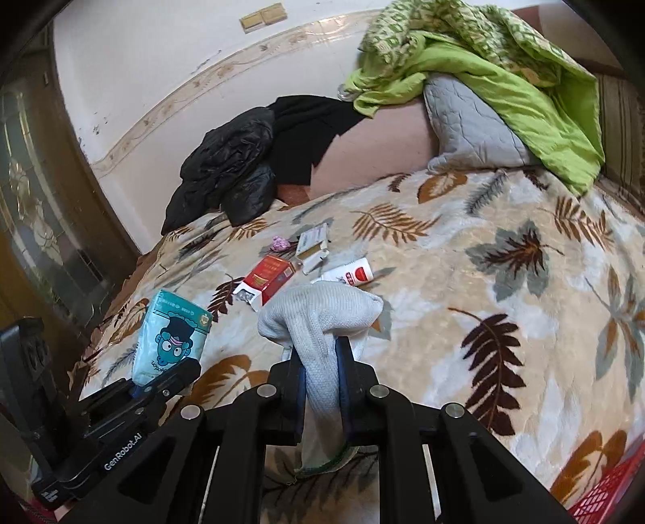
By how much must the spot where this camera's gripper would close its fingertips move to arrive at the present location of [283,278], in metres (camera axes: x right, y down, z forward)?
(-0.052, -0.037, 0.230)

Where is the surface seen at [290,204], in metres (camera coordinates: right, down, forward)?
(-0.077, -0.212, 0.677)

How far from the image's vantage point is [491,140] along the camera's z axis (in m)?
0.378

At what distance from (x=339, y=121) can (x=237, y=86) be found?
1.557ft

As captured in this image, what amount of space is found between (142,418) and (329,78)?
1001 millimetres

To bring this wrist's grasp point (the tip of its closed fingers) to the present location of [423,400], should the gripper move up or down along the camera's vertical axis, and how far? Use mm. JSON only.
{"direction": "down", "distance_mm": 60}

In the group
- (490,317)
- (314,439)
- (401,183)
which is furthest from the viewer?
(401,183)

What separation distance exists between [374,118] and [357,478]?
0.735m

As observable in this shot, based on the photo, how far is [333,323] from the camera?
118 millimetres

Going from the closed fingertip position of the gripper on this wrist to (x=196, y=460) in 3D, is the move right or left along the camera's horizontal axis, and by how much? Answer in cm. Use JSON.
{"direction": "left", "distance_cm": 3.6}

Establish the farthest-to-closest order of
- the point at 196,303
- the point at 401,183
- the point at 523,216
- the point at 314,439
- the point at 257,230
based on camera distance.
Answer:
1. the point at 257,230
2. the point at 401,183
3. the point at 196,303
4. the point at 523,216
5. the point at 314,439

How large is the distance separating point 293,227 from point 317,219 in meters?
0.056

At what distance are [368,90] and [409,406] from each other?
761 millimetres

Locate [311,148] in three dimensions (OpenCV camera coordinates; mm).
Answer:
(-17, -351, 605)

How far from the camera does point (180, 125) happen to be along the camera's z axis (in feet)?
2.497

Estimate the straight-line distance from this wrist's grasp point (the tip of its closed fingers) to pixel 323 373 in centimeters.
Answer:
3.0

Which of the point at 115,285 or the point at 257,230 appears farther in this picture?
the point at 115,285

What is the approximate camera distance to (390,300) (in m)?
0.271

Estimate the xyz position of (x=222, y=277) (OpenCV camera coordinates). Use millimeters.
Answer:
(-179, -2, 440)

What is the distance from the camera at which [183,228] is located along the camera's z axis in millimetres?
709

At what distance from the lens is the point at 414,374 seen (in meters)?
0.189

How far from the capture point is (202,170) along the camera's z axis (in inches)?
25.70

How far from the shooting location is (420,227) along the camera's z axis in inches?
14.03

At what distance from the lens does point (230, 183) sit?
23.96 inches

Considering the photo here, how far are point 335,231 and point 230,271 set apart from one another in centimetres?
21.0

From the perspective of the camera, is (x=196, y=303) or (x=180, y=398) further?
(x=196, y=303)

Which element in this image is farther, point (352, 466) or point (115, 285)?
point (115, 285)
